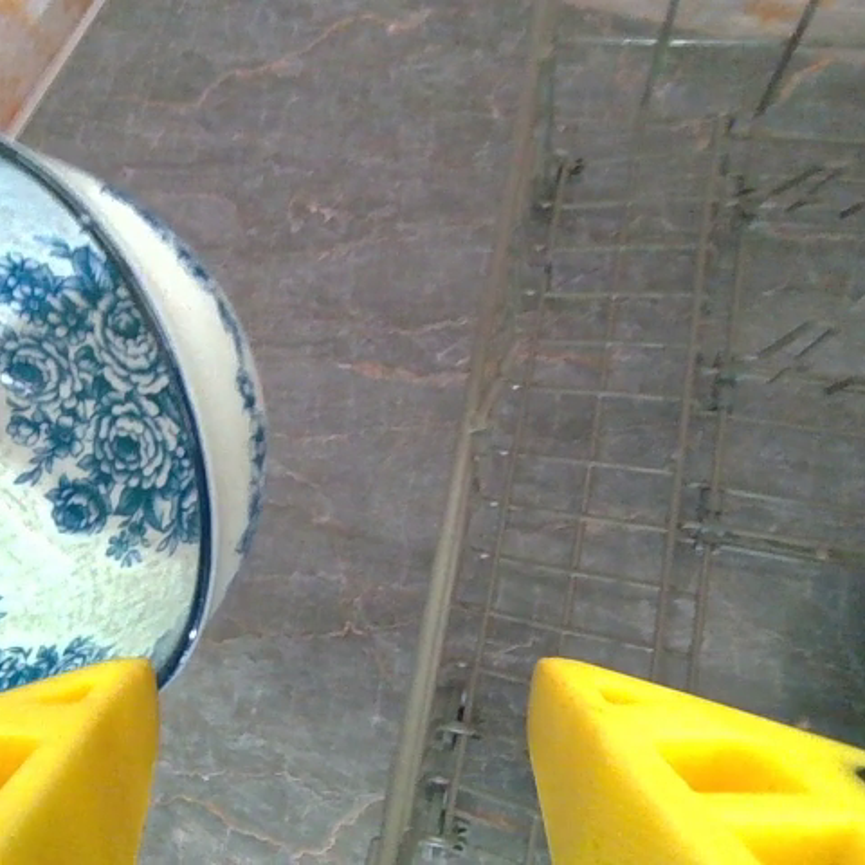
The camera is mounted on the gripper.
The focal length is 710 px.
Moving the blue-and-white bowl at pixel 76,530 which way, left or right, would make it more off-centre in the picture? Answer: left
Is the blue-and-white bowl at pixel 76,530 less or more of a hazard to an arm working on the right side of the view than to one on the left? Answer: less
